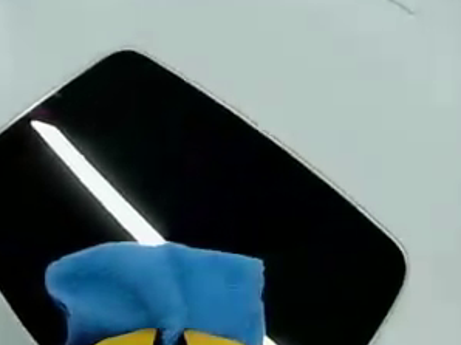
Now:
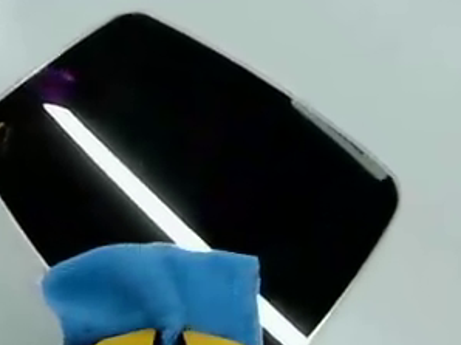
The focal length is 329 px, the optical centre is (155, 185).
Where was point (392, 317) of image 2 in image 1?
out of view
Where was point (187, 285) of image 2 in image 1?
moved
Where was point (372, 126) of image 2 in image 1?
[374, 181]
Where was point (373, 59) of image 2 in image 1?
[376, 104]
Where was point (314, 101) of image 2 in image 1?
[317, 155]
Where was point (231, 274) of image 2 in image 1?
moved
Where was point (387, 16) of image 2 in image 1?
[389, 54]
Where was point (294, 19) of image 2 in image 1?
[296, 59]
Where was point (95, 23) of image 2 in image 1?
[84, 56]
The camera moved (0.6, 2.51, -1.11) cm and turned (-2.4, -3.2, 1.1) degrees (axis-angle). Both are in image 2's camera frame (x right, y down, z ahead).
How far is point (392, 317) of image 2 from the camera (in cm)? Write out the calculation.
Same point in image 1: out of view, so can't triangulate
Estimated depth ≈ 12.1 cm
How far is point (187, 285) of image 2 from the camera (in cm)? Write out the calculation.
Same point in image 1: it moved, so can't triangulate
Estimated depth ≈ 12.4 cm
